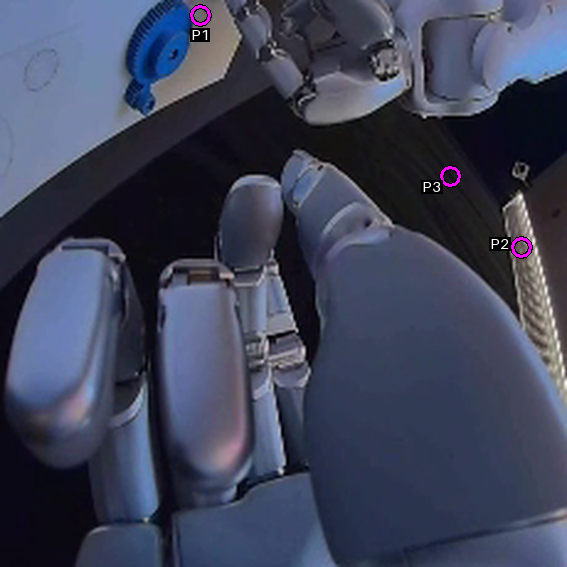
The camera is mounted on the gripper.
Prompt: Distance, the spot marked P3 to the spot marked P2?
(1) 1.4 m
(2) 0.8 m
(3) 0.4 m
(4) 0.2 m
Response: (2) 0.8 m

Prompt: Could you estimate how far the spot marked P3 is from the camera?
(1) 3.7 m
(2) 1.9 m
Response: (2) 1.9 m

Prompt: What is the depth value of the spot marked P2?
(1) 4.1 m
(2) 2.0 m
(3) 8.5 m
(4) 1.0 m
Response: (2) 2.0 m

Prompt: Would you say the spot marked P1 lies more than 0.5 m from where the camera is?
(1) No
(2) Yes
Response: (1) No

